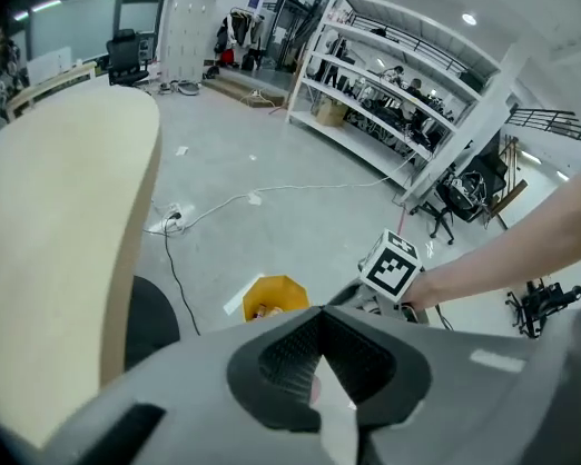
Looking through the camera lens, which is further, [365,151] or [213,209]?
[365,151]

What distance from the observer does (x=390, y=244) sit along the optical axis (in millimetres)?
200

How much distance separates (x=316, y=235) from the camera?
110.3 centimetres

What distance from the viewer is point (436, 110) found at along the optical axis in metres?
1.072

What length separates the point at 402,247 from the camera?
0.202 meters

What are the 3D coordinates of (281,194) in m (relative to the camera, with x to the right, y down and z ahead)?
(-0.074, -0.289, 1.246)

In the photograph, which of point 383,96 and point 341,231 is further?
point 383,96

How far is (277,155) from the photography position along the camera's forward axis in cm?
156.3

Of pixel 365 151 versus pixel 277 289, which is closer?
pixel 277 289

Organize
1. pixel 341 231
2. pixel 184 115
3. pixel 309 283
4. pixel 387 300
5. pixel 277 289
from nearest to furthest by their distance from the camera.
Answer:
1. pixel 387 300
2. pixel 277 289
3. pixel 309 283
4. pixel 341 231
5. pixel 184 115

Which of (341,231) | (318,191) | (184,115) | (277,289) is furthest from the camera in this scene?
(184,115)

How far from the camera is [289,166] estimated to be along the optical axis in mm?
1500

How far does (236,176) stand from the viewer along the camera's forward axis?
1.245 m

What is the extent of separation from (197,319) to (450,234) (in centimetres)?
250.4

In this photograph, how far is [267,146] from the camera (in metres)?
1.626

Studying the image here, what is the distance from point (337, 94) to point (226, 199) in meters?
1.827

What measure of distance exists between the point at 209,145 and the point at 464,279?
182.4 cm

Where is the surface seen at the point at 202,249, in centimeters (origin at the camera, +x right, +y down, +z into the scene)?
(-47.1, 9.2, 85.8)

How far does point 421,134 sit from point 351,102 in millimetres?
923

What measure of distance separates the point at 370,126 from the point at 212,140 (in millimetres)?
2094

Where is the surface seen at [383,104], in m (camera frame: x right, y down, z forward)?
(1.046, -1.531, 1.476)

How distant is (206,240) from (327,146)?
1902mm

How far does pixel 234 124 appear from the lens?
69.74 inches
